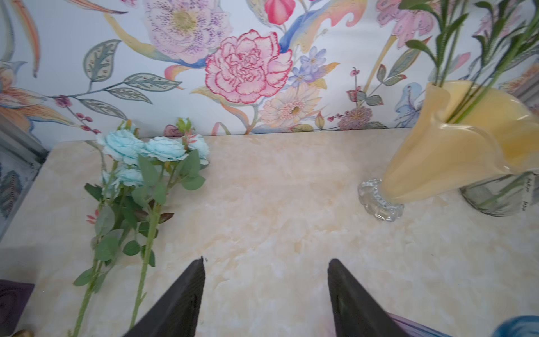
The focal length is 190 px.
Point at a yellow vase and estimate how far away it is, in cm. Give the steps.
Pixel: (448, 156)
Opposite edges: (425, 94), (459, 186)
Size in pixels = √((459 − 425)² + (186 − 94)²) = 98 px
Real size ≈ 12.0 cm
Distance = focal length × real size ÷ size in pixels = 190 × 12.0 ÷ 98 = 23.3 cm
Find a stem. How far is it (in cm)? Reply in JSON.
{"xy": [154, 219], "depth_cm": 28.5}
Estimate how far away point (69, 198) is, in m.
0.335
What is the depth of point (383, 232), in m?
0.366
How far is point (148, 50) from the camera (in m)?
0.291
